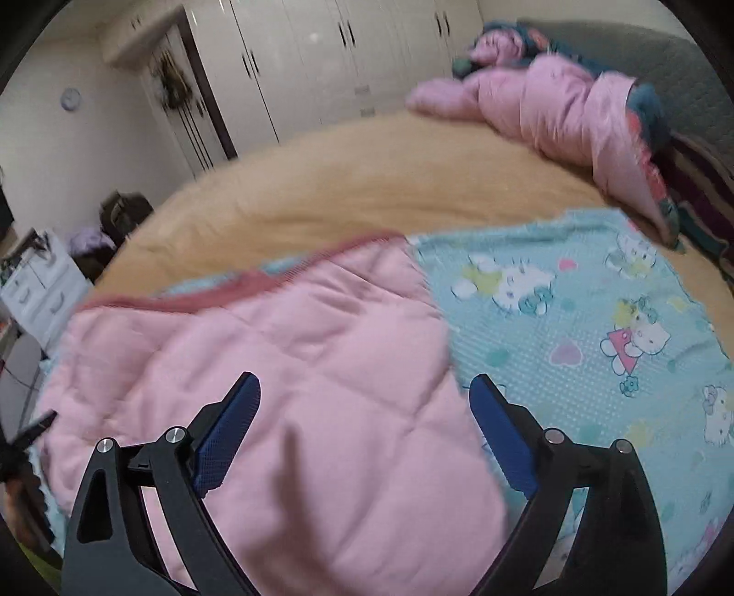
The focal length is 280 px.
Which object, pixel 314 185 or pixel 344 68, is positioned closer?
pixel 314 185

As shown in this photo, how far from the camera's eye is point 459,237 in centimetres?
35.2

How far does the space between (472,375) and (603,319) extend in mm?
166

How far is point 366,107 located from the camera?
191.8cm

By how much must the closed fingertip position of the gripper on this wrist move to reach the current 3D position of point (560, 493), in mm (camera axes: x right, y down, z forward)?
(44, 8, -88)

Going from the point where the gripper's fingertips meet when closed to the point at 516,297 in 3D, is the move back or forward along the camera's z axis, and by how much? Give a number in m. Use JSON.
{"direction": "forward", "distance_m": 0.141}

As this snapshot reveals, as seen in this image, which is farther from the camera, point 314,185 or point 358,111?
point 358,111

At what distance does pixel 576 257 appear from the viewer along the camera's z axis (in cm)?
28.6

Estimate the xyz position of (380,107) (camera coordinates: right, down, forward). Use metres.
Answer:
(0.122, -1.596, 1.921)

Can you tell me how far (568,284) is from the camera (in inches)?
10.36

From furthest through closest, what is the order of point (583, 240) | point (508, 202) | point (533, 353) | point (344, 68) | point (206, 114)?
point (206, 114) > point (344, 68) > point (508, 202) > point (583, 240) > point (533, 353)

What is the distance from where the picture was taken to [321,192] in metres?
0.583

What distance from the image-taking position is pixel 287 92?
1742 millimetres

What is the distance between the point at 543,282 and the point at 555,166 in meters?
0.440

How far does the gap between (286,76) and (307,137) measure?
1.110m

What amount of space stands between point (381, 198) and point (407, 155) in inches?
10.88

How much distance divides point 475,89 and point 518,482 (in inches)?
43.99

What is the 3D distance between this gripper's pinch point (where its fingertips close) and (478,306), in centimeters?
18.9

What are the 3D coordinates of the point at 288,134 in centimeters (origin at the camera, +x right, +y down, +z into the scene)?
(-64.1, -140.1, 200.6)

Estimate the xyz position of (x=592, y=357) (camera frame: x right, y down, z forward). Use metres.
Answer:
(0.213, 0.053, 0.197)

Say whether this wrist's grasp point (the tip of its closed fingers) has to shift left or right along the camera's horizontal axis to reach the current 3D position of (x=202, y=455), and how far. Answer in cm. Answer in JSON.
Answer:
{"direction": "left", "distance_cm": 4.6}

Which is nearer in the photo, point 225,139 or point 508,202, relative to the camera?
point 508,202

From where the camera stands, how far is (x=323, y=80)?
1.707m

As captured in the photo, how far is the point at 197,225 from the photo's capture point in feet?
2.196

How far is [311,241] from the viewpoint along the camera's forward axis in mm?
432

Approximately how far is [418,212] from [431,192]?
0.260ft

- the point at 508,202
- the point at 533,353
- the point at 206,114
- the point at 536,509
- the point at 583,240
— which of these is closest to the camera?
the point at 536,509
